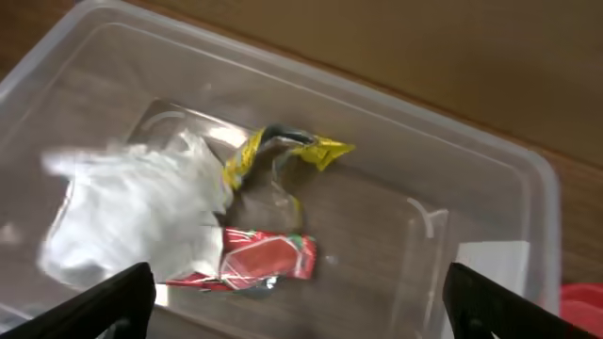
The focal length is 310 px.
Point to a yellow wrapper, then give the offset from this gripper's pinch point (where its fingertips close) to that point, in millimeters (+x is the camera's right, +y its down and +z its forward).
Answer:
[322,152], offset (17, -48, 147)

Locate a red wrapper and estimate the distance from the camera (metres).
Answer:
(265, 262), 0.227 metres

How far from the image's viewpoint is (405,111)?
193mm

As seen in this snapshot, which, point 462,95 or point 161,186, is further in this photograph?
point 462,95

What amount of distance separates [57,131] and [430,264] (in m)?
0.296

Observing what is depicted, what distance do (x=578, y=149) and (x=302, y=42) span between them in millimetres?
286

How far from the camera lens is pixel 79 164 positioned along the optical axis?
0.690 ft

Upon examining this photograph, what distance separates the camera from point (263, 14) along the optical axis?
311mm

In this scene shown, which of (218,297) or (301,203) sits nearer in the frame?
(218,297)

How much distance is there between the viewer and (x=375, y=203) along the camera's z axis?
0.272m

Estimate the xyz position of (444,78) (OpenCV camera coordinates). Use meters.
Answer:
(0.135, -0.087, 0.288)

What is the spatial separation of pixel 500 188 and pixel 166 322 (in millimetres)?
257

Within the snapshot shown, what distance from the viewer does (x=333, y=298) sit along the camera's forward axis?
24.3 cm

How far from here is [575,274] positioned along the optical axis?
0.873 feet

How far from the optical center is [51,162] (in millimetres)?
207

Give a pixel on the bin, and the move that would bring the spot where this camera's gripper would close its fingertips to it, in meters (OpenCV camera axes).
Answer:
[490,189], offset (0.133, -0.020, 0.117)

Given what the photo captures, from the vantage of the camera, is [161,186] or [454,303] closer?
[454,303]

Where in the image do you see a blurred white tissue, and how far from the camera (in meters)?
(133, 221), 0.194 meters

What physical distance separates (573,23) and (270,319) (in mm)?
325

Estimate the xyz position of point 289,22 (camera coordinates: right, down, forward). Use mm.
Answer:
(-12, -149, 306)

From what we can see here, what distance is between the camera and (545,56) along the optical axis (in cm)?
25.1
